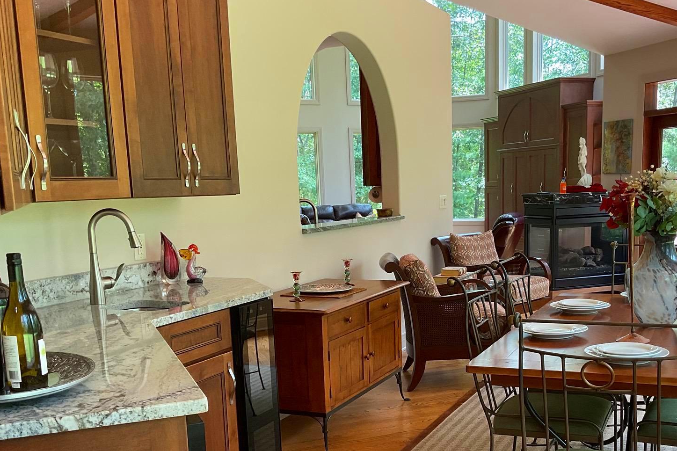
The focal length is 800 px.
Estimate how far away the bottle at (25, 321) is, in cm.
176.1
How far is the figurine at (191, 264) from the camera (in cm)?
376.2
